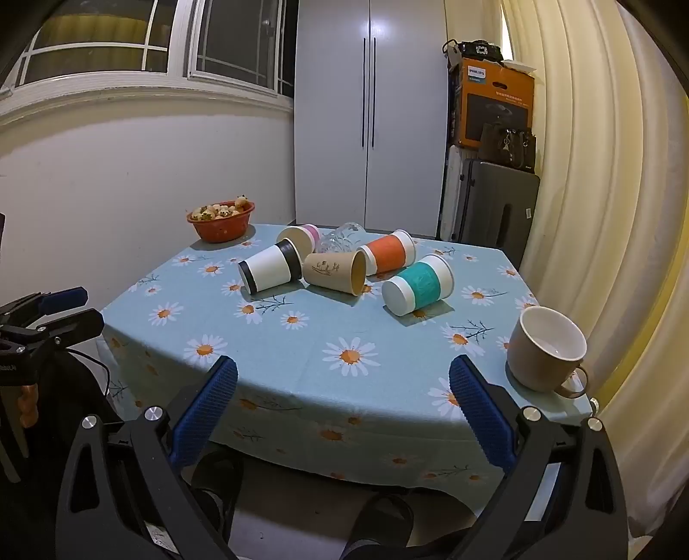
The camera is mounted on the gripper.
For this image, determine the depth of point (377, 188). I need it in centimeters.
Approx. 166.0 cm.
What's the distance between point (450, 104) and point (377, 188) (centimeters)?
Approx. 77.2 cm.
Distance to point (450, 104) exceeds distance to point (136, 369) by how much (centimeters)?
Approx. 92.9 cm.
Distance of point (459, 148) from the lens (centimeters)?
Approx. 126.0 cm.
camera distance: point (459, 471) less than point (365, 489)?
Yes.
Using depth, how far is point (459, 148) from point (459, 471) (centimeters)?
Approx. 152.9 cm.
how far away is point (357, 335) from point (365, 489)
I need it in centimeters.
Approx. 43.2 cm.
